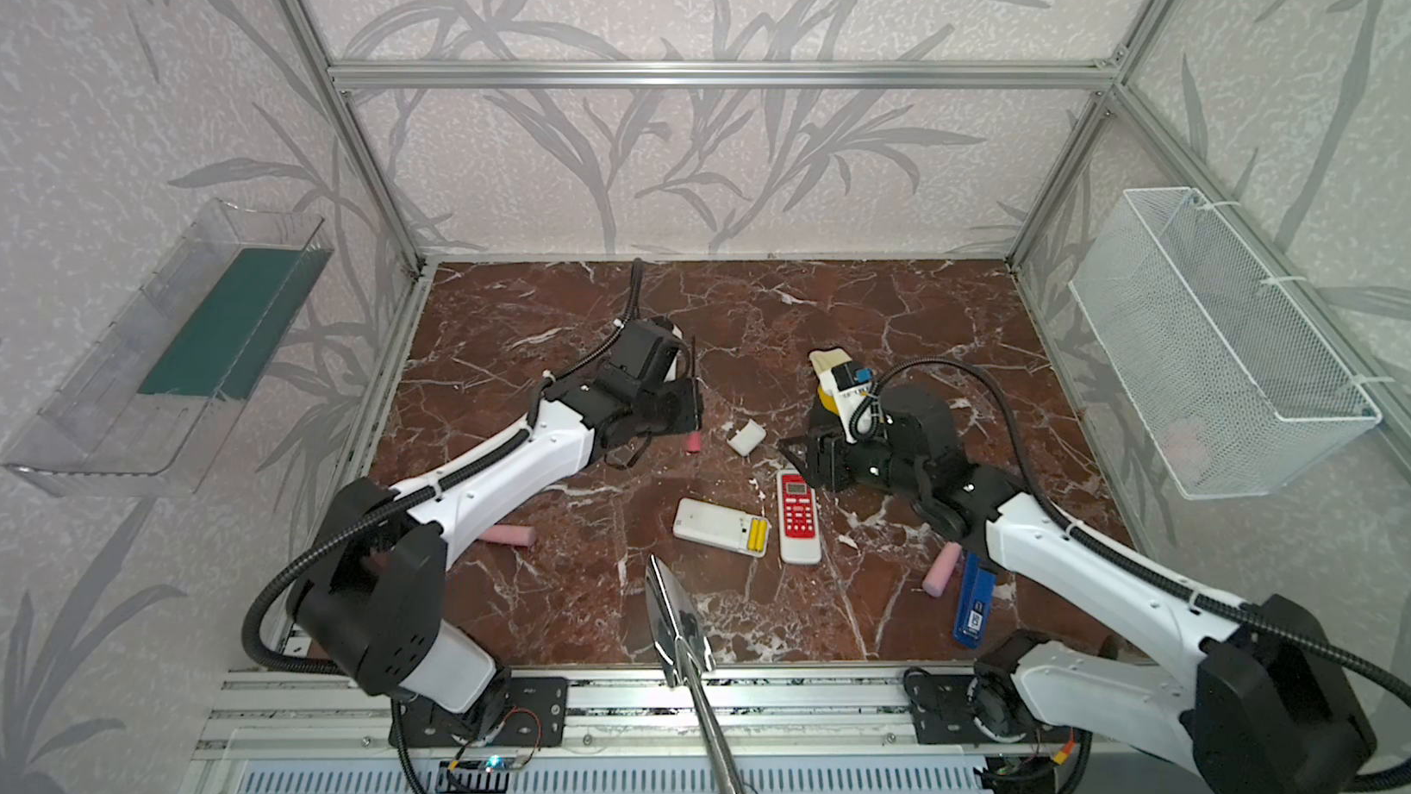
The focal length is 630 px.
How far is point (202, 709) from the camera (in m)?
0.751
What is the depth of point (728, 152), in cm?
111.5
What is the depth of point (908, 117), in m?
1.065
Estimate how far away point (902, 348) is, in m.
1.122
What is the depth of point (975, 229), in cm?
124.7
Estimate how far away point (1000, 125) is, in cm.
108.0
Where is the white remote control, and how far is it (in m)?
(746, 440), 1.002 m
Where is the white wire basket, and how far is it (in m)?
(1228, 375), 0.653 m
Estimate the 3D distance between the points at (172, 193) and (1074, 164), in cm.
130.1
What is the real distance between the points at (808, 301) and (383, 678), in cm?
90.5
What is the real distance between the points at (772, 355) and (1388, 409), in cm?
72.4
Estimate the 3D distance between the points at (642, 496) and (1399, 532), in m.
0.827
